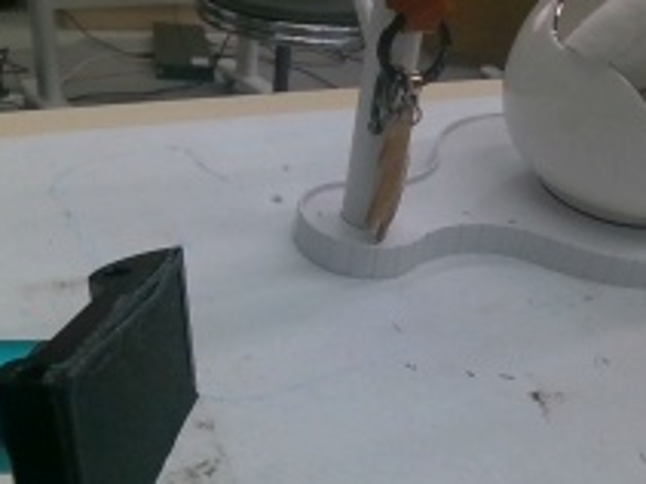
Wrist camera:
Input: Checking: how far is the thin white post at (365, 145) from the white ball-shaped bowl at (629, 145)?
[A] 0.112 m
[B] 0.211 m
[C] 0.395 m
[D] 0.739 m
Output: A
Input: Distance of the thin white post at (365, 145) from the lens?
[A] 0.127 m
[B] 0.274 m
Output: B
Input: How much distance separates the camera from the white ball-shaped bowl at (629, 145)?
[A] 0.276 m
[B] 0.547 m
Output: A
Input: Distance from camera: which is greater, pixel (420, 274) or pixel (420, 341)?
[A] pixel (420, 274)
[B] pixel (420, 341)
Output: A
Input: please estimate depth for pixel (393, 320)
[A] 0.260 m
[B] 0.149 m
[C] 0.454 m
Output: A
